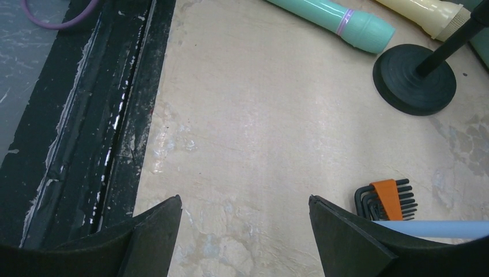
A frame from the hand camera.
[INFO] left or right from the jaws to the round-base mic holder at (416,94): Right
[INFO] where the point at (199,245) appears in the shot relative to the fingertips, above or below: Below
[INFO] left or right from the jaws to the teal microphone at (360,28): Right
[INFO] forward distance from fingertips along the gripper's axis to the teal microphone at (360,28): 27.4 centimeters
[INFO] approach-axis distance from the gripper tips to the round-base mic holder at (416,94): 19.4 centimeters
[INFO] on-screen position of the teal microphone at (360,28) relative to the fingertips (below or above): Above
